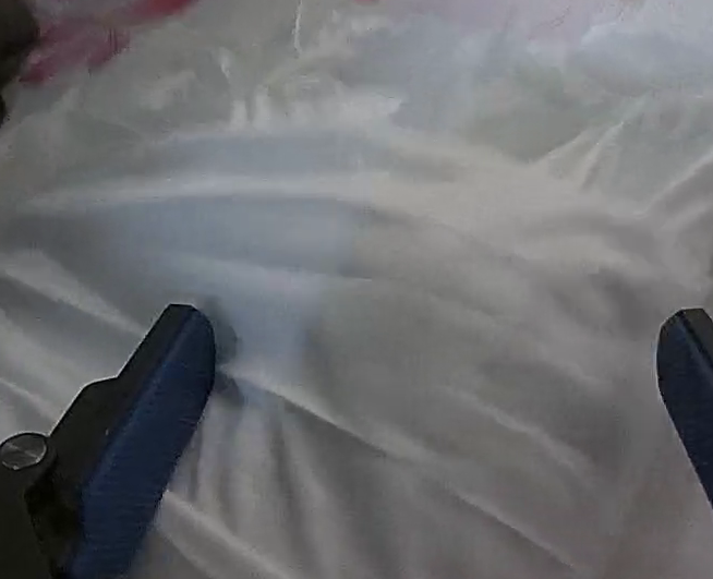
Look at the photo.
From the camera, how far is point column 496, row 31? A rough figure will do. Looking through the camera, point column 496, row 31 is about 24 centimetres away.
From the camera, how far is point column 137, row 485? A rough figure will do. Looking through the camera, point column 137, row 485 is about 9 centimetres away.
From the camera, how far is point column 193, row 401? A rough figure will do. Looking through the camera, point column 193, row 401 is about 12 centimetres away.
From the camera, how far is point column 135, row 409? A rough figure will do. Looking through the camera, point column 135, row 409 is about 10 centimetres away.
